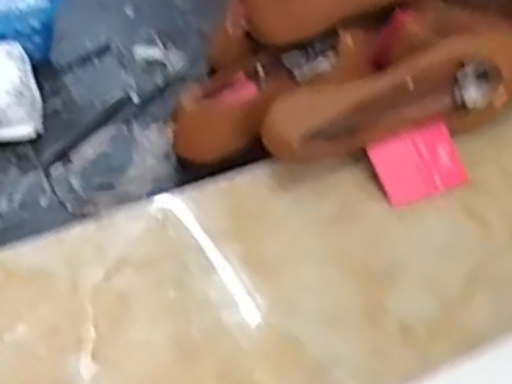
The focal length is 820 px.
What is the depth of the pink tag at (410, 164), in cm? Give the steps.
Opposite edges: (377, 180), (456, 148)
Physical size ~ 7.1 cm
Size in pixels = sqrt((456 - 377)**2 + (180 - 148)**2) = 85 px
Distance = focal length * physical size / size in pixels = 820 * 7.1 / 85 = 68.5 cm
